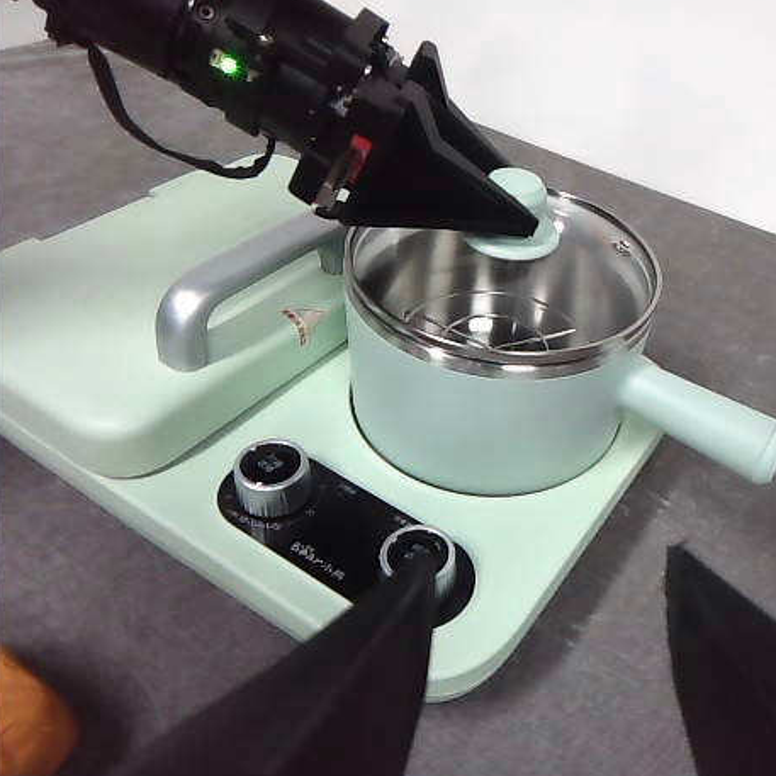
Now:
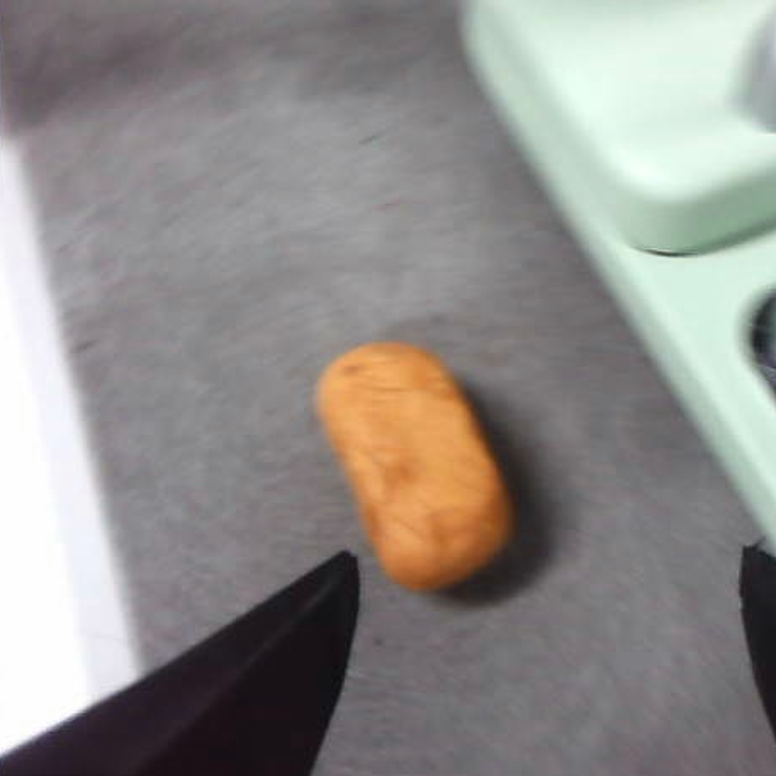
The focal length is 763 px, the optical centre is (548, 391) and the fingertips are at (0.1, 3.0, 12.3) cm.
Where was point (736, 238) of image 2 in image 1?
[199, 446]
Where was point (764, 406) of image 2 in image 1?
[255, 547]
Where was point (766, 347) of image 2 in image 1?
[240, 506]
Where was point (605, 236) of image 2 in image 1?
[98, 479]
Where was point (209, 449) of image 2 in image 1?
out of view
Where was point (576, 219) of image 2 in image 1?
[76, 477]
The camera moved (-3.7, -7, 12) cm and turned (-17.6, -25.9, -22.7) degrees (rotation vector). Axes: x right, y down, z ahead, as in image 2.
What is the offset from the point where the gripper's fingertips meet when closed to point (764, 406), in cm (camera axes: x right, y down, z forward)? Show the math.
In image 1: (255, 547)
Lens distortion: small
Without the rotation = (255, 547) rotated by (17.6, 25.9, 22.7) degrees = (618, 259)
Parallax in y = 259 - 406 = -147 px
Pixels from centre = 259 - 391 = -132 px
Depth = (focal length * move down - pixels from centre * move ahead) / parallax = (763 * (-7) - (-132) * 12) / (-147) = (-5341 - (-1584)) / (-147) = -3757 / (-147) = 25.6 cm
Right of the camera = (x - centre x) * depth / focal length = (764 - 548) * 25.6 / 763 = 7.2 cm
Down from the camera = (y - centre y) * depth / focal length = (406 - 391) * 25.6 / 763 = 0.5 cm
Offset = (right, down, depth) - fingertips = (7.2, 0.5, 25.6) - (0.1, 3.0, 12.3) = (7.1, -2.5, 13.3) cm
Between the fingers? no
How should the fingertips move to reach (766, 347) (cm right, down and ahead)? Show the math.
In image 1: (240, 506)
Lens distortion: small
Without the rotation = (240, 506) rotated by (17.6, 25.9, 22.7) degrees = (619, 217)
Parallax in x = 619 - 766 = -147 px
Pixels from centre = 619 - 548 = 71 px
Depth = (focal length * move right - pixels from centre * move ahead) / parallax = (763 * (-3.7) - 71 * 12) / (-147) = (-2823.1 - 852) / (-147) = -3675.1 / (-147) = 25.0 cm
Right of the camera = (x - centre x) * depth / focal length = (766 - 548) * 25.0 / 763 = 7.1 cm
Down from the camera = (y - centre y) * depth / focal length = (347 - 391) * 25.0 / 763 = -1.4 cm
Offset = (right, down, depth) - fingertips = (7.1, -1.4, 25.0) - (0.1, 3.0, 12.3) = (7.0, -4.4, 12.7) cm
Between the fingers? no
